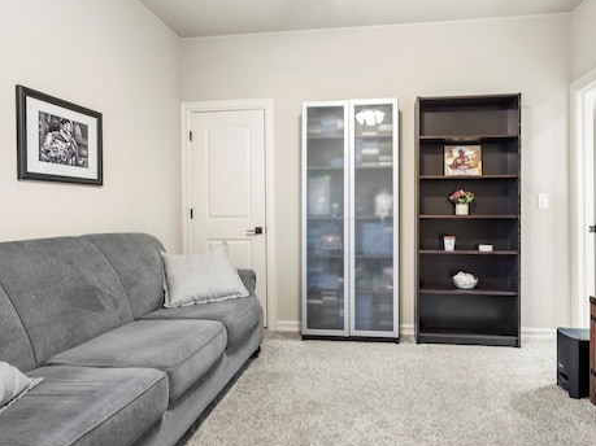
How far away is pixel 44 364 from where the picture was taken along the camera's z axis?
1710mm

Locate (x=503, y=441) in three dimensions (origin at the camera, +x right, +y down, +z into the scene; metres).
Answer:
(0.95, 1.01, 1.73)

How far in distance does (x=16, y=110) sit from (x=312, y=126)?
200cm

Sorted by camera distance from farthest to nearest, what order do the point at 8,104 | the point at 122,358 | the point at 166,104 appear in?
the point at 166,104 > the point at 8,104 > the point at 122,358

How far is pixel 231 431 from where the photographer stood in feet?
6.36

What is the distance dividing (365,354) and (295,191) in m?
1.54

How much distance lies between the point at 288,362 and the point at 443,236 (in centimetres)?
166

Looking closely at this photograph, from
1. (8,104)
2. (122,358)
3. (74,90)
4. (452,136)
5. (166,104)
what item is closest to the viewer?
(122,358)

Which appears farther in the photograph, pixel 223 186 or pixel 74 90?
pixel 223 186

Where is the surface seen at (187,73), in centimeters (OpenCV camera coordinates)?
(-102, -141, 377)

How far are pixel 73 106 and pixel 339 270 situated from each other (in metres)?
2.21

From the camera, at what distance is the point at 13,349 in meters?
1.61

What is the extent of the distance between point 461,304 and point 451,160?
1.25 m

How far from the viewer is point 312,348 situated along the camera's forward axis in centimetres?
311

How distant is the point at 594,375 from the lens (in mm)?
1989

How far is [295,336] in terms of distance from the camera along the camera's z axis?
345 cm

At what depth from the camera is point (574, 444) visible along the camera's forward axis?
168cm

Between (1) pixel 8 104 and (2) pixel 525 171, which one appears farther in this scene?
(2) pixel 525 171

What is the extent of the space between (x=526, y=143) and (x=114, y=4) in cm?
334

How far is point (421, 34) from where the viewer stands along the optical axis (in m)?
3.31

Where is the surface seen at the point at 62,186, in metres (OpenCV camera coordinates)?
(-1.37, -0.22, 2.43)

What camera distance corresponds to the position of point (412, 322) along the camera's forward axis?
340 cm
